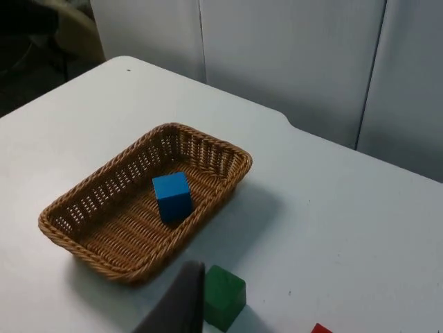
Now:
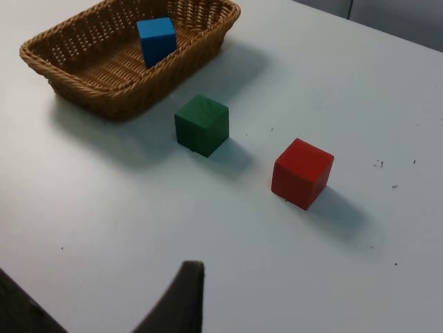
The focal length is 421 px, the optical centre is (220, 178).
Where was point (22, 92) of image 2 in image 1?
[40, 253]
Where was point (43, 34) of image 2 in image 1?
[61, 199]
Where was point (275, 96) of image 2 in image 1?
[291, 249]
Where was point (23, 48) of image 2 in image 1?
[42, 218]
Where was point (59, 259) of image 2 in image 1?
out of view
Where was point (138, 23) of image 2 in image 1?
[153, 179]
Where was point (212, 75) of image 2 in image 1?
[227, 224]
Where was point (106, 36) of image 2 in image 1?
[122, 186]
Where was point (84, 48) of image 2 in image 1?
[102, 202]
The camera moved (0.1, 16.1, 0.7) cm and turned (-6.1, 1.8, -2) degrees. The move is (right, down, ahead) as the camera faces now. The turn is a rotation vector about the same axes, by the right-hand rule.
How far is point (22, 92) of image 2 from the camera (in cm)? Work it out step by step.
Match in image 1: (40, 253)
Lens distortion: small
Without the rotation = (40, 253) rotated by (6.1, -1.8, 2) degrees = (25, 202)
Shift in y = 202 − 92 = 110 px
Pixels from centre = 202 − 178 = 24 px
Depth = (focal length × move down − pixels from centre × move ahead) / shift = (421 × 16.1 − 24 × 0.7) / 110 = (6778.1 − 16.8) / 110 = 6761.3 / 110 = 61.5 cm
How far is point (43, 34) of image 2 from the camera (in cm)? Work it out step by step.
Match in image 1: (61, 199)
Lens distortion: small
Without the rotation = (61, 199) rotated by (6.1, -1.8, 2) degrees = (46, 148)
Shift in y = 148 − 34 = 114 px
Pixels from centre = 148 − 178 = -30 px
Depth = (focal length × move down − pixels from centre × move ahead) / shift = (421 × 16.1 − (-30) × 0.7) / 114 = (6778.1 − (-21)) / 114 = 6799.1 / 114 = 59.6 cm
